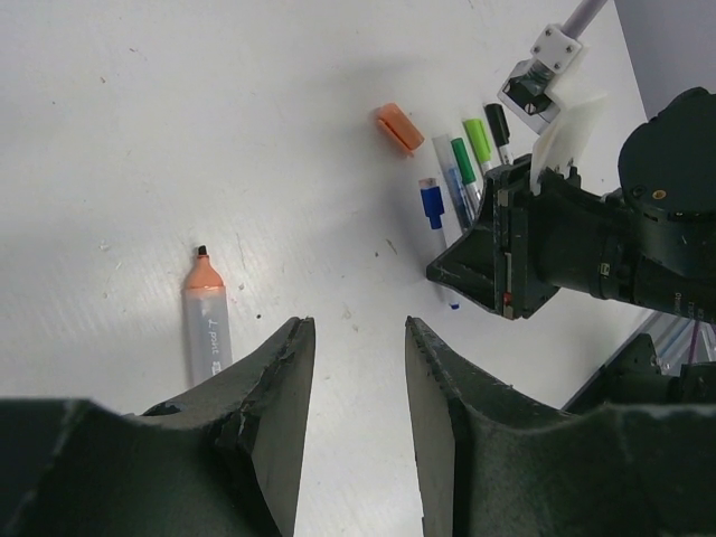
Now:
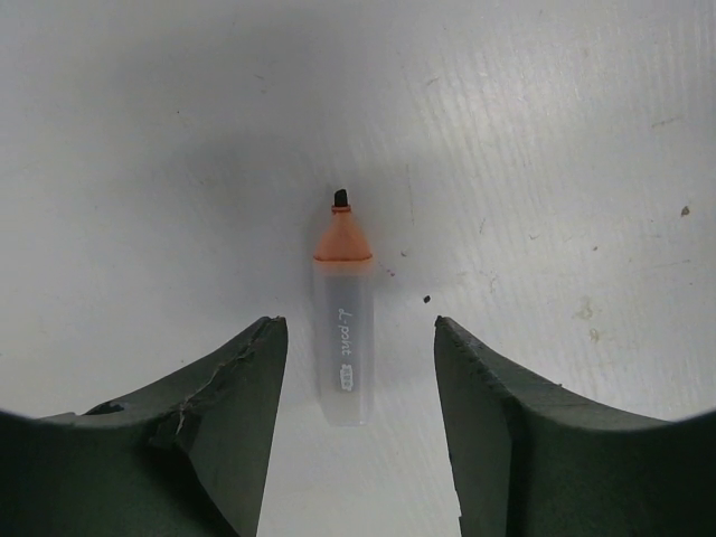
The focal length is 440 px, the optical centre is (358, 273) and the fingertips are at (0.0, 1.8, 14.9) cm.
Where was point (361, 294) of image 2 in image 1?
[222, 310]
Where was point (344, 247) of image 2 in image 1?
[208, 279]
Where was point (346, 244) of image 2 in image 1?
[209, 277]
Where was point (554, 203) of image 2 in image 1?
[317, 252]
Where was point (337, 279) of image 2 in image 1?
[206, 299]
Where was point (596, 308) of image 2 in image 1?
[352, 311]
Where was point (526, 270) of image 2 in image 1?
[310, 292]
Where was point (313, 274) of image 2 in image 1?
[186, 302]
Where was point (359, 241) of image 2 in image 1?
[217, 275]
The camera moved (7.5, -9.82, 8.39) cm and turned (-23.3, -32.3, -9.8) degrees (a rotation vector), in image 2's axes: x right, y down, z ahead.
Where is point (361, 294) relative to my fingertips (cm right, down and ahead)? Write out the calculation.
In image 1: (222, 310)
Lens distortion: small
With the camera's turn undone = (222, 310) rotated by (23.3, 32.3, 9.8) degrees = (491, 119)
Disparity in y = 119 - 294 = -175 px
Pixels from centre = 119 - 273 = -154 px
Depth = (focal length · move down - pixels from centre · move ahead) / disparity = (440 · (-9.82) - (-154) · 8.39) / (-175) = (-4320.8 - (-1292.06)) / (-175) = -3028.74 / (-175) = 17.3 cm
Right of the camera = (x - centre x) · depth / focal length = (361 - 358) · 17.3 / 440 = 0.1 cm
Down from the camera = (y - centre y) · depth / focal length = (294 - 273) · 17.3 / 440 = 0.8 cm
From the fingertips = (right, down, depth) - fingertips = (0.1, 0.8, 17.3) - (0.0, 1.8, 14.9) = (0.1, -1.0, 2.4) cm
Between the fingers? no
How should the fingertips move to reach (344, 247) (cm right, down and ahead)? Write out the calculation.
In image 1: (208, 279)
Lens distortion: small
With the camera's turn undone = (208, 279) rotated by (23.3, 32.3, 9.8) degrees = (482, 83)
Disparity in y = 83 - 247 = -164 px
Pixels from centre = 83 - 273 = -190 px
Depth = (focal length · move down - pixels from centre · move ahead) / disparity = (440 · (-9.82) - (-190) · 8.39) / (-164) = (-4320.8 - (-1594.1)) / (-164) = -2726.7 / (-164) = 16.6 cm
Right of the camera = (x - centre x) · depth / focal length = (344 - 358) · 16.6 / 440 = -0.5 cm
Down from the camera = (y - centre y) · depth / focal length = (247 - 273) · 16.6 / 440 = -1.0 cm
From the fingertips = (right, down, depth) - fingertips = (-0.5, -1.0, 16.6) - (0.0, 1.8, 14.9) = (-0.5, -2.8, 1.7) cm
Between the fingers? no
